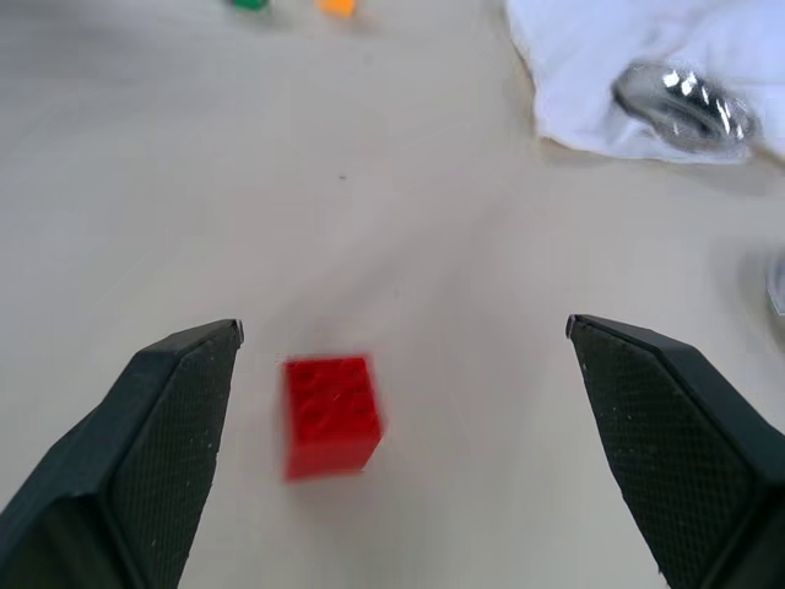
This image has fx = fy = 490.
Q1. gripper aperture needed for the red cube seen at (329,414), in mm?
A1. approx. 32 mm

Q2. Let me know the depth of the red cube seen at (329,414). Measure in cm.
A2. approx. 16.4 cm

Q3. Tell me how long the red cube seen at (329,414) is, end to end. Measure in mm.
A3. approx. 45 mm

